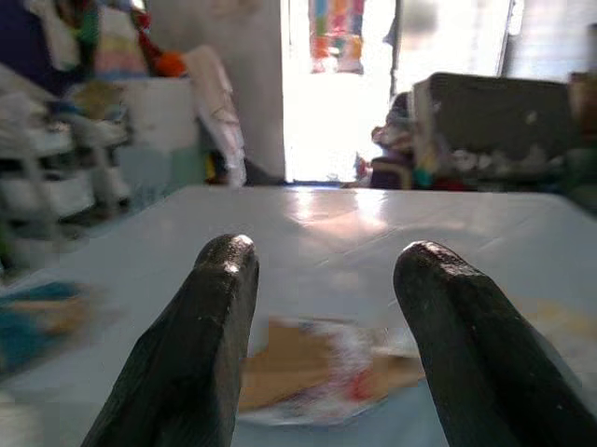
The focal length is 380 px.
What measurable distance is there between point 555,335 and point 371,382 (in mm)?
150

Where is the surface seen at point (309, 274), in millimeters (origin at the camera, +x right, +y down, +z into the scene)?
(10, 59, 439)

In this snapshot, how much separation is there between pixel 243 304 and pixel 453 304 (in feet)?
0.139

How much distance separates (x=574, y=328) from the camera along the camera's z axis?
0.290 m

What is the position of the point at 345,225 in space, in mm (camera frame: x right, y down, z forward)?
(70, 4, 585)

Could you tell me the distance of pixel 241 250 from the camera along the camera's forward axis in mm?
91

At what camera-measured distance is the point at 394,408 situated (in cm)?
25.7

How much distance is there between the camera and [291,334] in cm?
31.5

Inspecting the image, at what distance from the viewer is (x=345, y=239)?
0.533 metres

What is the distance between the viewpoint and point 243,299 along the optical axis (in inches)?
3.14

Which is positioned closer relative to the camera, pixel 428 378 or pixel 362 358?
pixel 428 378

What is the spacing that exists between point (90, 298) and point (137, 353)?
1.151 feet

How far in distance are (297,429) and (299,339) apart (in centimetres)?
7.5

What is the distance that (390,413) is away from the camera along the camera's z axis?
253 millimetres

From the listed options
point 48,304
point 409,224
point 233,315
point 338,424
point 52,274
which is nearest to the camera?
point 233,315

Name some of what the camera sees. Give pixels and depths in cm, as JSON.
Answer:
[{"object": "wrapper", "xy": [317, 373], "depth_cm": 26.9}]

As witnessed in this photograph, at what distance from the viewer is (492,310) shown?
2.68 inches
